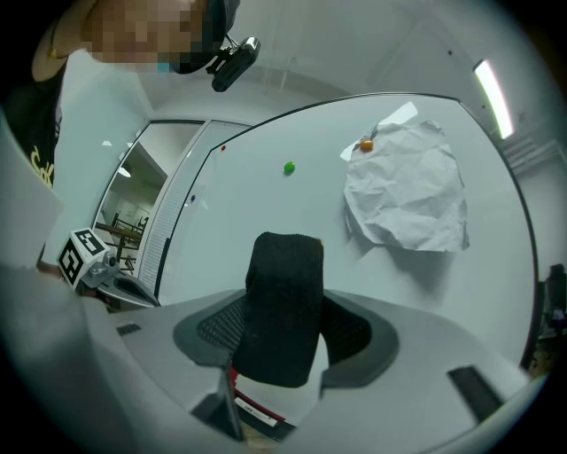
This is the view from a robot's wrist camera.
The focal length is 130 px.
How far away does the green magnet at x=290, y=167 sit from the point where this was shot? Measure in m. A rough figure will do. Just the number.
0.30
Compute the depth of the orange magnet at x=365, y=146 in camera coordinates. Measure in m. A rough figure will do. Just the number.
0.23
Depth order question: does the spot at pixel x=172, y=247 come after the spot at pixel x=170, y=143 going away from the camera? Answer yes or no.
No.
Guess how far the spot at pixel x=272, y=111 is from the lens. Measure in m. A rough figure will do. Just the number.
1.23
Between the orange magnet at x=365, y=146 and the green magnet at x=290, y=167, how far is it? Measure in m. A rough figure will do. Just the number.
0.17
What's the depth to the spot at pixel x=310, y=258? Measure in m. A rough figure will do. Just the number.
0.10
Of the two, the spot at pixel x=190, y=165 and the spot at pixel x=368, y=139, which is closest to the camera?
spot at pixel x=368, y=139
